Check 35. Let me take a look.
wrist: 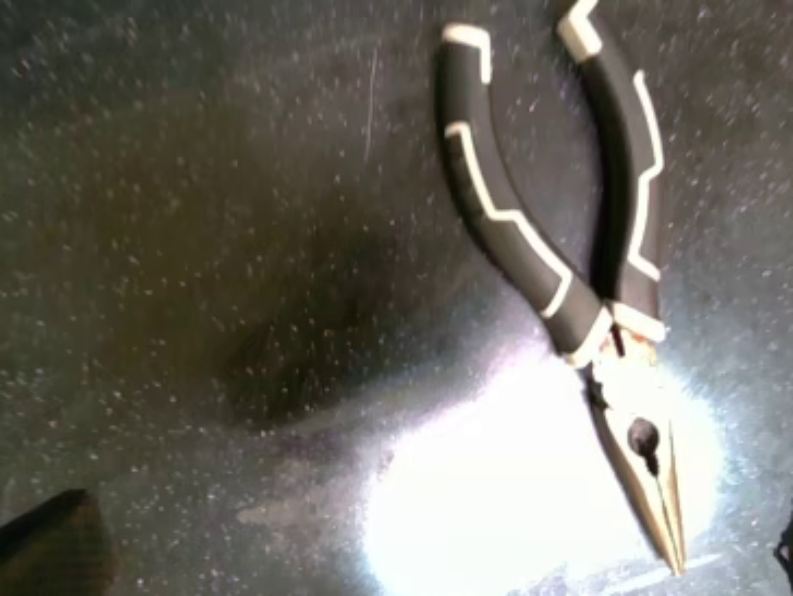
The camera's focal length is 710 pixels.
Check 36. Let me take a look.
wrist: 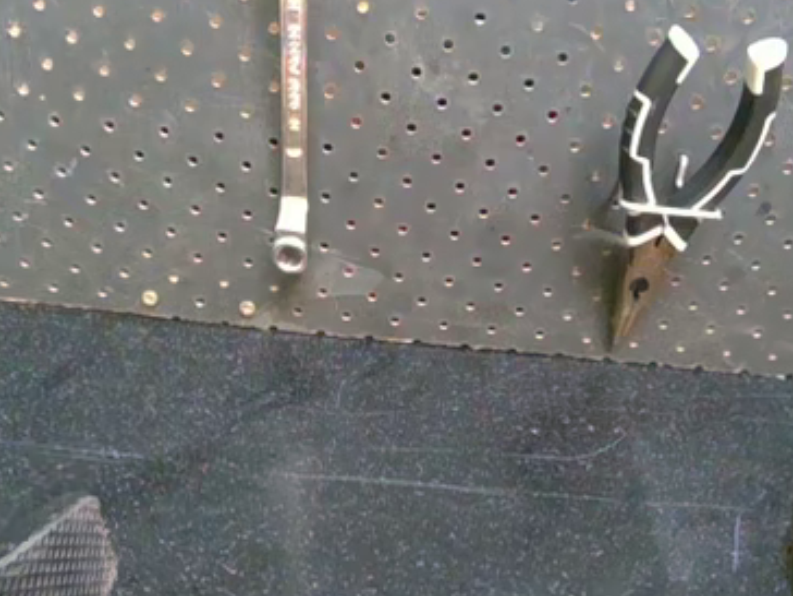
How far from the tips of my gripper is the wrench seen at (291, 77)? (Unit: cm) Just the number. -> 25.1
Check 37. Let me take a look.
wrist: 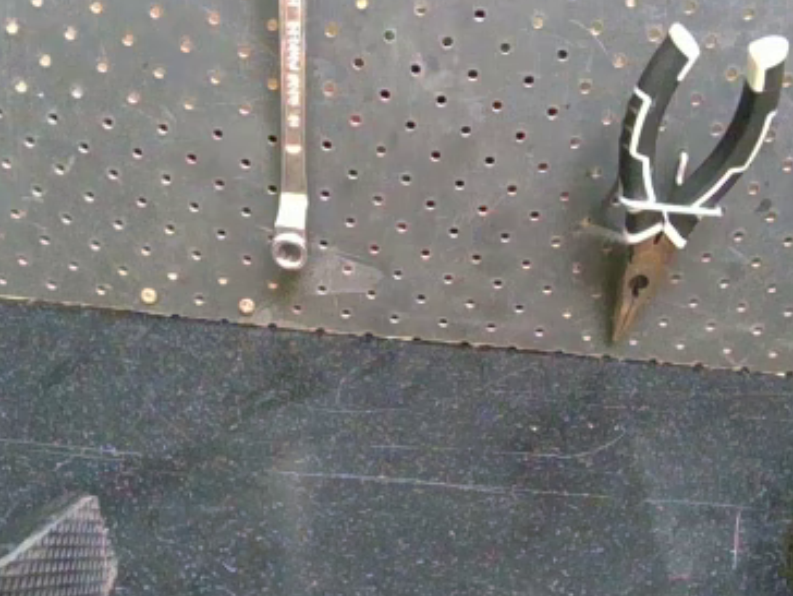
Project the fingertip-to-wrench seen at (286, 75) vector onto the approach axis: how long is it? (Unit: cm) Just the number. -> 23.8
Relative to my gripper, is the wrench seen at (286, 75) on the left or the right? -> left
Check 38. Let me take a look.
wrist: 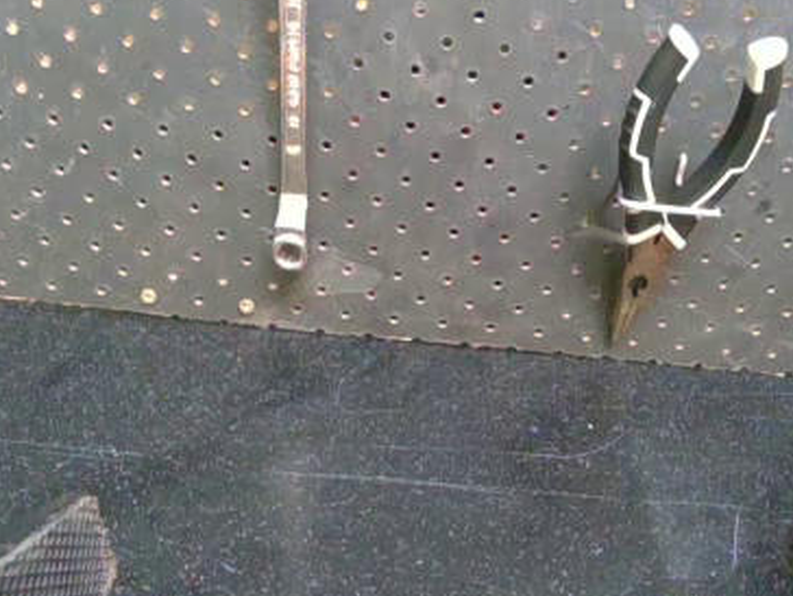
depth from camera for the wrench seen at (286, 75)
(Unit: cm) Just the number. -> 30.7
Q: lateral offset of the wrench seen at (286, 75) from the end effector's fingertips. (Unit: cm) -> 7.9 left
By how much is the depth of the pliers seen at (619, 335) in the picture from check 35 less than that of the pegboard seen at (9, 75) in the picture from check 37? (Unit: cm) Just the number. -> 12.7
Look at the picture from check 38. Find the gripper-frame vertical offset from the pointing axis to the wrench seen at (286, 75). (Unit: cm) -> 1.4 up
